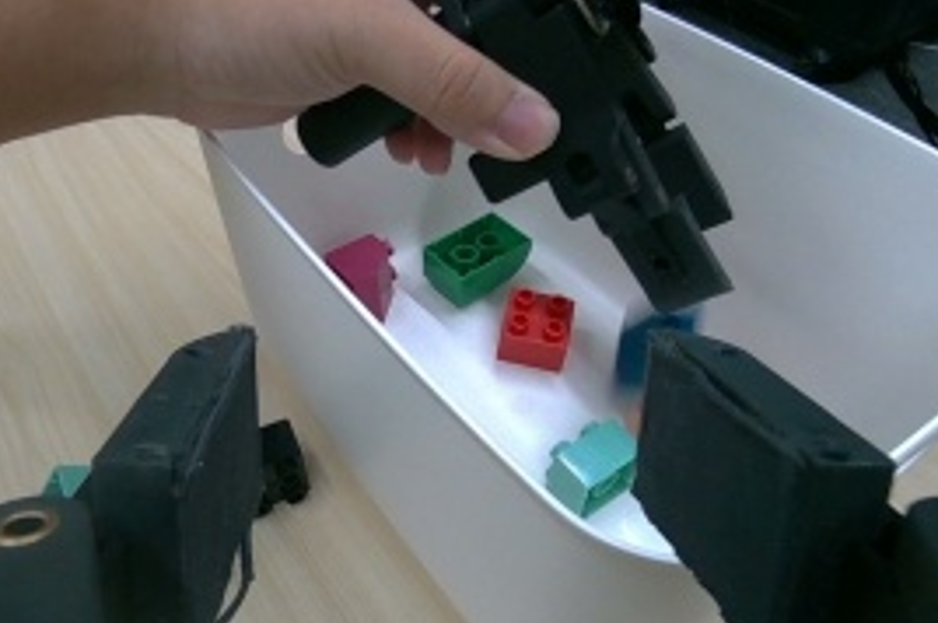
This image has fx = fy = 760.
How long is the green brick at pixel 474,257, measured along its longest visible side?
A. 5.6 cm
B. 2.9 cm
A
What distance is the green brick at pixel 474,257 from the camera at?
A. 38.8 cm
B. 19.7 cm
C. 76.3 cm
A
